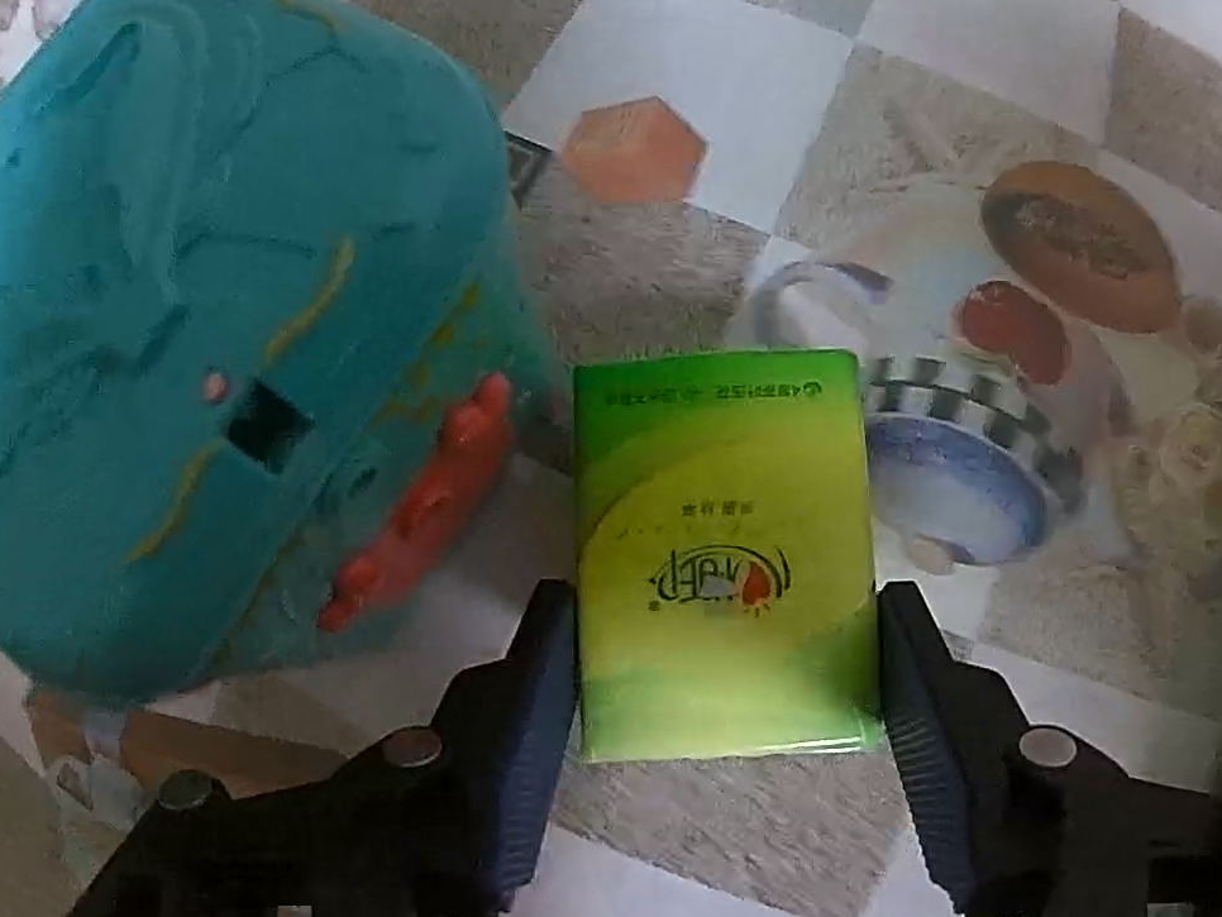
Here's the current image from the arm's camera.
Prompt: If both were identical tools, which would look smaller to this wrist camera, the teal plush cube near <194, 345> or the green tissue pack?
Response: The green tissue pack.

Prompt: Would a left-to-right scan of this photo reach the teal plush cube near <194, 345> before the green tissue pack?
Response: Yes.

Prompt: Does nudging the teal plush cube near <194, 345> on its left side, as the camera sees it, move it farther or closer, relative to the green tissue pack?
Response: Closer.

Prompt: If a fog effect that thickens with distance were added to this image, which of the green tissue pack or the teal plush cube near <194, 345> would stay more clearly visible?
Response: The teal plush cube.

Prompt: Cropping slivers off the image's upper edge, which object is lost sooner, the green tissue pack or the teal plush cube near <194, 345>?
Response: The teal plush cube.

